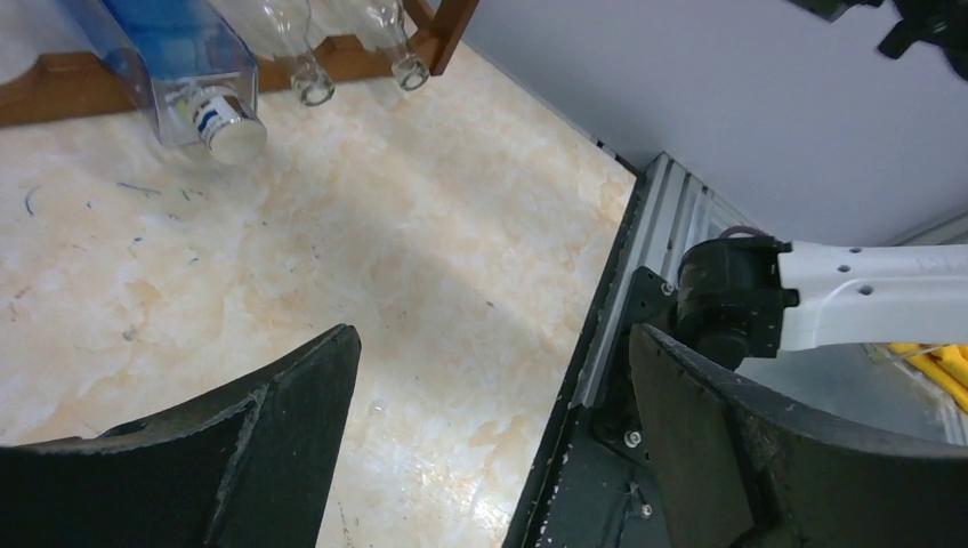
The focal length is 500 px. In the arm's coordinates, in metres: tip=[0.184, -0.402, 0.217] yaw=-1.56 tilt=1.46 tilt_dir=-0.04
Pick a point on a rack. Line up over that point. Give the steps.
Rack: at (65, 88)
Spot straight below the gripper: (355, 471)
Gap right in the image ≈ -0.220 m
Gap up in the image ≈ 0.199 m
Image right, in the arm's axes = (cos(yaw), sin(yaw)) = (cos(-1.56), sin(-1.56)) = (0.011, -1.000)
Image up, in the arm's axes = (-sin(yaw), cos(yaw)) = (1.000, 0.011)
Move = gap right · image right + gap up · image up = -0.220 · (0.011, -1.000) + 0.199 · (1.000, 0.011) = (0.197, 0.222) m
New position = tip + move = (0.184, -0.402) + (0.197, 0.222) = (0.381, -0.180) m
Length of the move = √(0.197² + 0.222²) = 0.297 m
Lined up before moving (within 0.02 m)? 0.297 ≥ 0.02, so no
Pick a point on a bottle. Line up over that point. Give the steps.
Bottle: at (169, 48)
Spot straight below the gripper: (355, 471)
Gap right in the image ≈ -0.157 m
Gap up in the image ≈ 0.196 m
Image right, in the arm's axes = (cos(yaw), sin(yaw)) = (cos(-1.56), sin(-1.56)) = (0.011, -1.000)
Image up, in the arm's axes = (-sin(yaw), cos(yaw)) = (1.000, 0.011)
Move = gap right · image right + gap up · image up = -0.157 · (0.011, -1.000) + 0.196 · (1.000, 0.011) = (0.194, 0.159) m
New position = tip + move = (0.184, -0.402) + (0.194, 0.159) = (0.378, -0.243) m
Length of the move = √(0.194² + 0.159²) = 0.251 m
Lined up before moving (within 0.02 m)? 0.251 ≥ 0.02, so no
